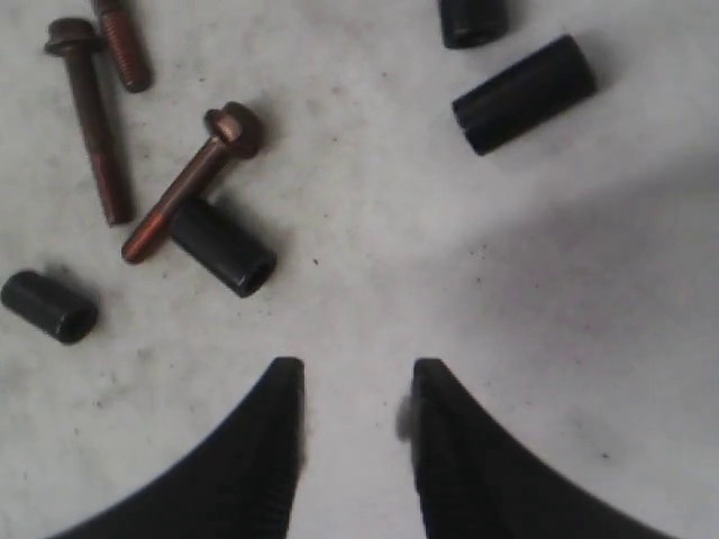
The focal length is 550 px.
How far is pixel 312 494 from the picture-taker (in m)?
0.193

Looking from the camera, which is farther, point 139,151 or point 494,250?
point 139,151

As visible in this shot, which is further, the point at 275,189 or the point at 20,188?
the point at 20,188

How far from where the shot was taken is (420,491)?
0.352 ft

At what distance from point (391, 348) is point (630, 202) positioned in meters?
0.082

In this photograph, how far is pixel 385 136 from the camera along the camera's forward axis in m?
0.171

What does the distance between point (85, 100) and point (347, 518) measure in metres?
0.175

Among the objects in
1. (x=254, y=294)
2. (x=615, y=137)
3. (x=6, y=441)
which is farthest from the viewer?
(x=6, y=441)

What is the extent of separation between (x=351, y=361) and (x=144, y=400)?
9.1 cm

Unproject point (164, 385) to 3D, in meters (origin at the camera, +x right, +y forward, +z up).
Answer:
(-0.076, 0.213, -0.054)

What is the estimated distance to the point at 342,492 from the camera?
0.189m

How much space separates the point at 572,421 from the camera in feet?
0.521

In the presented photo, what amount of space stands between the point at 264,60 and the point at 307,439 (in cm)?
13.1

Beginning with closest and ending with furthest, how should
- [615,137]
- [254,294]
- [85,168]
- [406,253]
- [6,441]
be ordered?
[615,137]
[406,253]
[254,294]
[85,168]
[6,441]

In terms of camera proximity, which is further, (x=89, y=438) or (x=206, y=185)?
(x=89, y=438)

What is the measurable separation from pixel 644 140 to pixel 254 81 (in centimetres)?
12.1

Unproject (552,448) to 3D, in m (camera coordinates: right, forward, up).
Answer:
(0.055, 0.162, -0.059)

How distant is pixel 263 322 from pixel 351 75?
8.9 centimetres

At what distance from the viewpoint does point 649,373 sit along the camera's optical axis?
15.0 cm

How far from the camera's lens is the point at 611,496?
0.516 ft

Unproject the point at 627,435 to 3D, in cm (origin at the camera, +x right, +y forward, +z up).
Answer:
(7.3, 15.4, -5.3)

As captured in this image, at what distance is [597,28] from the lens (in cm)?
14.8

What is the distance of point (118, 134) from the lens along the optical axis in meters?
0.209
